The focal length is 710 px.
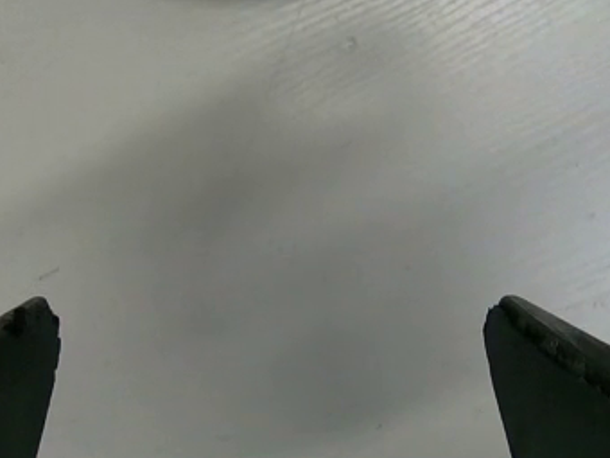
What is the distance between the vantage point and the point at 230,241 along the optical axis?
271mm

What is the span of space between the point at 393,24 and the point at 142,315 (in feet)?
0.483

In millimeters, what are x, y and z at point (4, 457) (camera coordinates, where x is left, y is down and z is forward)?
(51, 39, 119)

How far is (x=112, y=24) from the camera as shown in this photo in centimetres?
25.4

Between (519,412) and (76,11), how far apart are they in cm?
20.8

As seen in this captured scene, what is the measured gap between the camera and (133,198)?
27.0 centimetres

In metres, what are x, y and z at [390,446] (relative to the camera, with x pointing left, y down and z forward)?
(-0.034, 0.086, 0.285)

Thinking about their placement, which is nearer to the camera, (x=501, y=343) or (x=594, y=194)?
(x=501, y=343)

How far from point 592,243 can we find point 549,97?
5.5 cm

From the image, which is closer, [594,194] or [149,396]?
[594,194]

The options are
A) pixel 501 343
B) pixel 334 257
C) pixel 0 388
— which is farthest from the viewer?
pixel 334 257

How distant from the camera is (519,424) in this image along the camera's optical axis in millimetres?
131

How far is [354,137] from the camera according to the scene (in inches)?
10.12

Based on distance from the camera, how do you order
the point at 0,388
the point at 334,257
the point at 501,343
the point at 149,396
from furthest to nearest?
the point at 149,396 → the point at 334,257 → the point at 501,343 → the point at 0,388

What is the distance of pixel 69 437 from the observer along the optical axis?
0.297 meters

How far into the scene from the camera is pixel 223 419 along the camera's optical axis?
28.9 cm

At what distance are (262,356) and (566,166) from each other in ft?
0.440

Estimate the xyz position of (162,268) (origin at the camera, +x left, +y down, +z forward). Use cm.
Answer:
(5.6, 1.5, 27.6)

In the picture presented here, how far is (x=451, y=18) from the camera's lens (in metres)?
0.244

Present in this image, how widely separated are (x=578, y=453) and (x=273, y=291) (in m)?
0.177

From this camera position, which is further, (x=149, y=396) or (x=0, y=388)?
(x=149, y=396)

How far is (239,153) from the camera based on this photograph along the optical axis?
26.2cm

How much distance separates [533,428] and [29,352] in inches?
3.60
